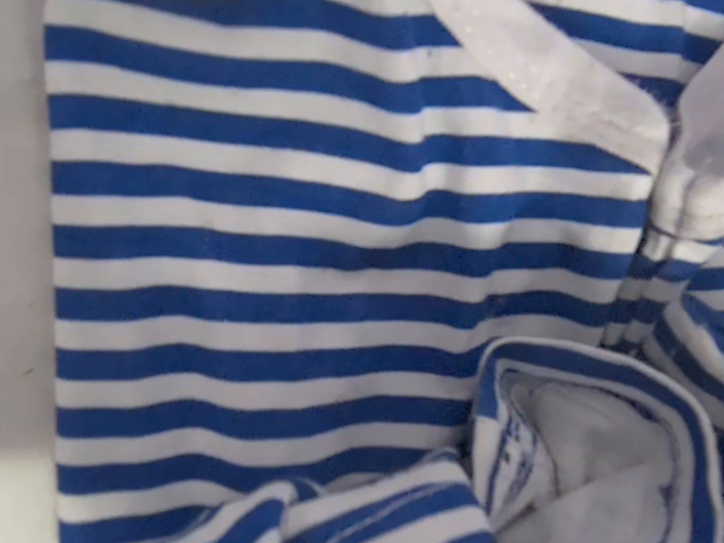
Query: Please compute the straight-line distance between the surface at (292, 203) and the surface at (671, 387). Give it in inches. Return JSON.
Result: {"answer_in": 2.9}
Query: Looking at this photo, what's the depth of the surface at (0, 26)? Give it in inches. Return JSON.
Result: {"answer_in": 4.0}
Query: At what distance from the camera does the surface at (41, 319) appear? Give it in inches. Return JSON.
Result: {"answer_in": 4.3}
Query: depth check: the surface at (145, 25) beyond the surface at (671, 387)? Return JSON.
Result: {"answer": false}
Query: From the camera's point of view, is the surface at (310, 400) more than 10 inches away? Return JSON.
Result: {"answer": false}
Query: How far is the surface at (0, 26) to the surface at (468, 275)? Give it in inches. Return JSON.
Result: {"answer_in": 3.4}
